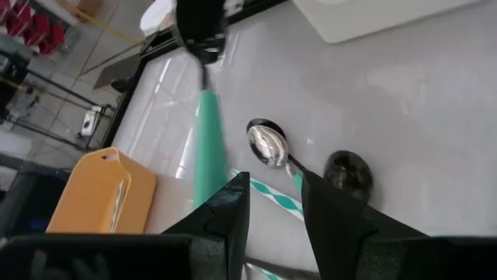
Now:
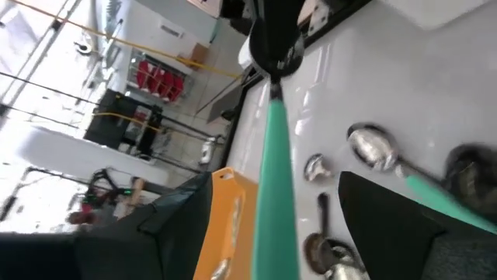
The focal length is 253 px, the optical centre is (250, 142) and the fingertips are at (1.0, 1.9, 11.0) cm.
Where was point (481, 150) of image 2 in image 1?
[350, 157]
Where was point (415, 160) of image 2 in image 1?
[302, 160]
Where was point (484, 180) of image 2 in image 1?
[350, 183]
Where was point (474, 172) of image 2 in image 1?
[343, 175]
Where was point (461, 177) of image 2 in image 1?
[335, 178]
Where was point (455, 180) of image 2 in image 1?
[331, 180]
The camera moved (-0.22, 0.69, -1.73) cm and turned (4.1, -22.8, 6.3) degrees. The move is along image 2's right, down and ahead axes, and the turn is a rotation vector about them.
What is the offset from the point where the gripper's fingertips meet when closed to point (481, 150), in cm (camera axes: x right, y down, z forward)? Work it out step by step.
Match in image 1: (350, 157)
Lens distortion: small, but the parallax is too slight for a reliable depth
Depth by eye: about 19.5 cm
Right of the camera: about 18.1 cm
Down from the camera: about 0.6 cm
From the fingertips = (right, down, depth) - fingertips = (18.1, 0.6, 19.5) - (1.0, 1.9, 11.0) = (17.1, -1.3, 8.5) cm
Would closing now pinch that exact spot? no
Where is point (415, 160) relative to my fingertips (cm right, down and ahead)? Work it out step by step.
Match in image 1: (302, 160)
Lens distortion: small, but the parallax is too slight for a reliable depth
Depth by eye: about 24.2 cm
Right of the camera: about 16.0 cm
Down from the camera: about 1.8 cm
From the fingertips = (right, down, depth) - fingertips = (16.0, 1.8, 24.2) - (1.0, 1.9, 11.0) = (15.0, -0.1, 13.2) cm
Would closing now pinch that exact spot? no
